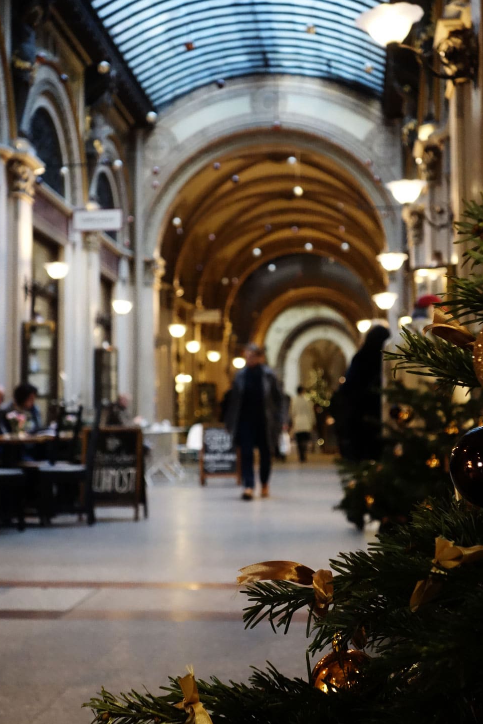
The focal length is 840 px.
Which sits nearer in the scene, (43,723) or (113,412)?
(43,723)

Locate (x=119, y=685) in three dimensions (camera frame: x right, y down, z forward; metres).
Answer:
(-0.37, 0.97, 2.53)

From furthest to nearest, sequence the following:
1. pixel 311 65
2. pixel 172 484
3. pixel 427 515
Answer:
pixel 311 65, pixel 172 484, pixel 427 515

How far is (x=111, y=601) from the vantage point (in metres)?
3.94

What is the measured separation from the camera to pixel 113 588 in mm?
4262

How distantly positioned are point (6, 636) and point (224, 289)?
26.9m

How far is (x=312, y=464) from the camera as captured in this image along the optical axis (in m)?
18.8

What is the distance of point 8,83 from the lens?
11596 millimetres

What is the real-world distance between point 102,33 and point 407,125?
559cm

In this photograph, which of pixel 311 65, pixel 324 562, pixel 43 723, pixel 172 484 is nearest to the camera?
pixel 43 723

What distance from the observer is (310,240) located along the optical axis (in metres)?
32.5

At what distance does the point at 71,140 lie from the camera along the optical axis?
1478 centimetres

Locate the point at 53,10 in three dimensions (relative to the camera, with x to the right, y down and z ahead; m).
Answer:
(-2.93, -5.48, 13.18)

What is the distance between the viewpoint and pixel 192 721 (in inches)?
42.3

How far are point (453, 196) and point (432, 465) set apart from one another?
3.31 meters

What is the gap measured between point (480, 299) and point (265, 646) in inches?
92.9

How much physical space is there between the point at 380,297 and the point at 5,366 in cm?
777

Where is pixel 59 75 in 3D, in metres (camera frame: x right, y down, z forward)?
(-3.00, -4.73, 13.93)

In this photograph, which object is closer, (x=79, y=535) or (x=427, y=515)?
(x=427, y=515)

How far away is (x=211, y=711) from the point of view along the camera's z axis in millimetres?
1165

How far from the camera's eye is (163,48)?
16383mm

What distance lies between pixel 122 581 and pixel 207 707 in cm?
350
